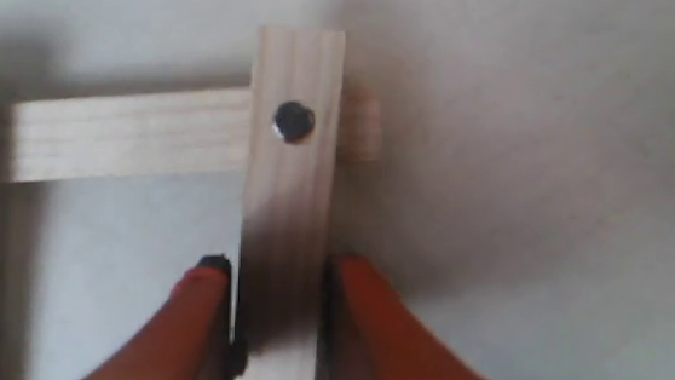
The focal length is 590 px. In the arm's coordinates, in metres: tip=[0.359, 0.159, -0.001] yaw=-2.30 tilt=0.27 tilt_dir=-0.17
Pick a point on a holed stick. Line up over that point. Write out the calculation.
Holed stick: at (293, 178)
Spot straight below the gripper: (283, 299)
Offset right in the image ≈ 0.002 m
Offset up in the image ≈ 0.026 m
Image right, in the arm's axes = (cos(yaw), sin(yaw)) = (cos(-2.30), sin(-2.30)) = (-0.666, -0.746)
Image up, in the arm's axes = (-sin(yaw), cos(yaw)) = (0.746, -0.666)
Move = offset right × image right + offset up × image up = 0.002 × (-0.666, -0.746) + 0.026 × (0.746, -0.666) = (0.018, -0.019) m
New position = tip + move = (0.359, 0.159) + (0.018, -0.019) = (0.377, 0.140) m
Distance to move = √(0.018² + (-0.019)²) = 0.026 m
Lined up before the move (within 0.02 m)? 0.026 ≥ 0.02, so no
